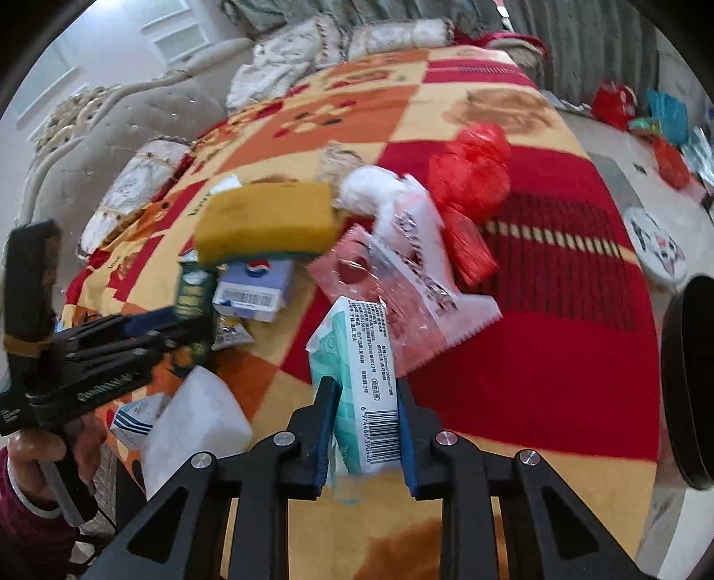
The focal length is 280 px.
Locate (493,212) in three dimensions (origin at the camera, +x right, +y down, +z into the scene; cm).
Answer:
(8.4, -6.5, 14.9)

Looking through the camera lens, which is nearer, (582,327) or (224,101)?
(582,327)

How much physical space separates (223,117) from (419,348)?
1.76 m

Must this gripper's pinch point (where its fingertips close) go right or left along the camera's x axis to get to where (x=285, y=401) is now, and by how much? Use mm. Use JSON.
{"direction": "left", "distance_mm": 44}

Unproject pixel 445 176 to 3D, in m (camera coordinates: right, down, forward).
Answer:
(0.054, -0.088, 0.150)

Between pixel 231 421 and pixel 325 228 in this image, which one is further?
pixel 325 228

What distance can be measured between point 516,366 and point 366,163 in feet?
0.76

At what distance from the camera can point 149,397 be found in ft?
0.53

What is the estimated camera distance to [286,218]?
6.60 inches

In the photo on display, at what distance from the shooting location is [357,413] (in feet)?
0.30

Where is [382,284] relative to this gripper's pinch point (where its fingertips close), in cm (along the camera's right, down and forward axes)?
(1.2, -5.4, 2.0)

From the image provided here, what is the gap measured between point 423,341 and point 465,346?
0.082ft

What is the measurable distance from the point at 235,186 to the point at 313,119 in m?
0.21

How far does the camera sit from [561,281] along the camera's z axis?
13.5 centimetres

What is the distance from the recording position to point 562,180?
17.0 cm

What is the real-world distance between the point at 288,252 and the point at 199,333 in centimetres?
8.4

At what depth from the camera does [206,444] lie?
0.366ft

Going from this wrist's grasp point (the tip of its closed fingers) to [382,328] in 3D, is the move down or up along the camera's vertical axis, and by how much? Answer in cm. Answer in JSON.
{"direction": "up", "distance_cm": 3.2}

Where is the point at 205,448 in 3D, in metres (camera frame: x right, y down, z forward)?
(-0.077, 0.065, 0.111)

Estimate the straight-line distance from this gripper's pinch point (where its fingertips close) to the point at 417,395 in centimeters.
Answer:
3.0

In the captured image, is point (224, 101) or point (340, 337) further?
point (224, 101)

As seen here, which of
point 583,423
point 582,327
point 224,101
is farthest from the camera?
point 224,101

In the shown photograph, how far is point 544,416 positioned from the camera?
0.11 metres

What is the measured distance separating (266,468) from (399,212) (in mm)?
144

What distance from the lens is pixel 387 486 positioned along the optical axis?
0.12m

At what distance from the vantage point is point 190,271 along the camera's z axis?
0.587 ft

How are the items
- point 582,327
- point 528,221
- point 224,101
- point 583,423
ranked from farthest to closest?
point 224,101 > point 528,221 > point 582,327 > point 583,423
